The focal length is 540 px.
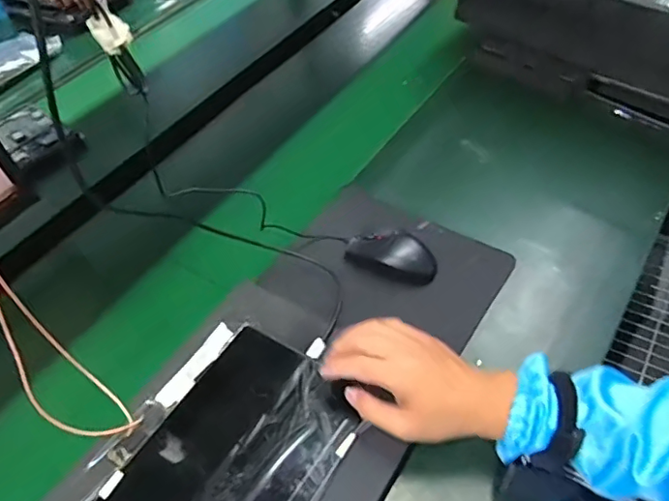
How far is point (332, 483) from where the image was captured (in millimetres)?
478

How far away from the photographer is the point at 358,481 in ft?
1.57

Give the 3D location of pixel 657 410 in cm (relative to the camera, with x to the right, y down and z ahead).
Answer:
(26.2, 13.0, 42.0)

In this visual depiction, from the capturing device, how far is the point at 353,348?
482mm

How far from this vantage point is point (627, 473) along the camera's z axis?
1.372 ft

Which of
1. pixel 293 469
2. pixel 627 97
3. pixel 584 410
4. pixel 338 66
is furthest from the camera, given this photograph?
pixel 338 66

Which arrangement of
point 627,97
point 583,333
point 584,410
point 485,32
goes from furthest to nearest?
point 485,32
point 627,97
point 583,333
point 584,410

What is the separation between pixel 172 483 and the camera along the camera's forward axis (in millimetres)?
737

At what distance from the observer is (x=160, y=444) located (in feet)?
2.33

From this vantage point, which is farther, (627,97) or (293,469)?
(627,97)

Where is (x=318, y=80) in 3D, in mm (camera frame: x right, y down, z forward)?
(-51, -563, 1862)

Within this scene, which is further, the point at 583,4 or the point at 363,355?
the point at 583,4

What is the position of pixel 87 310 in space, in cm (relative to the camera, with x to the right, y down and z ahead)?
(-34.8, 8.8, 78.3)

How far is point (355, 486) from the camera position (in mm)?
477

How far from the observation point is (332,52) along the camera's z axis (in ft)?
5.55

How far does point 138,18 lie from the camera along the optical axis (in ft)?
4.11

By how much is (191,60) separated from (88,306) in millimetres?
778

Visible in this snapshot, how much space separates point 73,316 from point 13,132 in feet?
1.18

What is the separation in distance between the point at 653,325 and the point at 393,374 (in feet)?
1.64

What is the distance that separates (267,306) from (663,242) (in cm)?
62.2

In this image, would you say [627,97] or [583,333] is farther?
[627,97]

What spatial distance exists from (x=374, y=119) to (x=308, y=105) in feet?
4.04

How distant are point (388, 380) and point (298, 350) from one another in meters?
0.15
